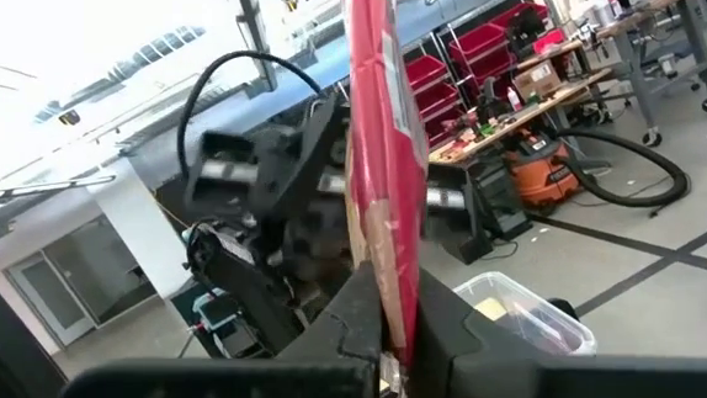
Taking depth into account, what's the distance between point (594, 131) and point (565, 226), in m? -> 0.777 meters
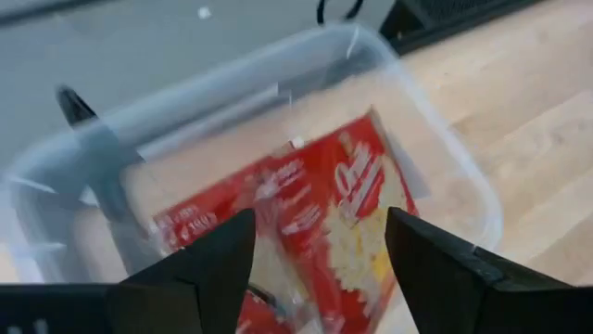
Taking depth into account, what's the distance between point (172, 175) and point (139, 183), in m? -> 0.033 meters
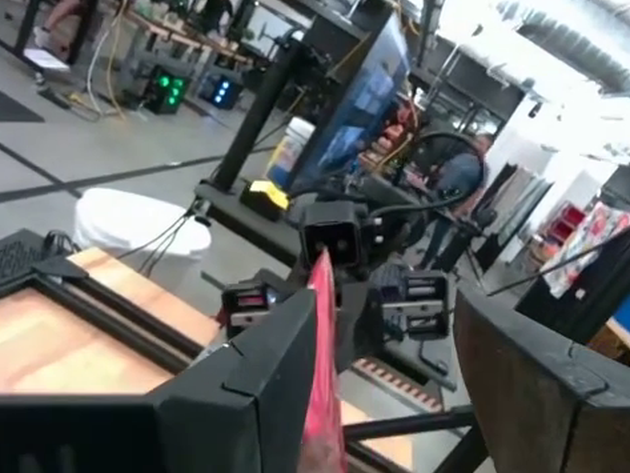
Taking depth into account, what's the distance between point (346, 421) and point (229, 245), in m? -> 2.267 meters
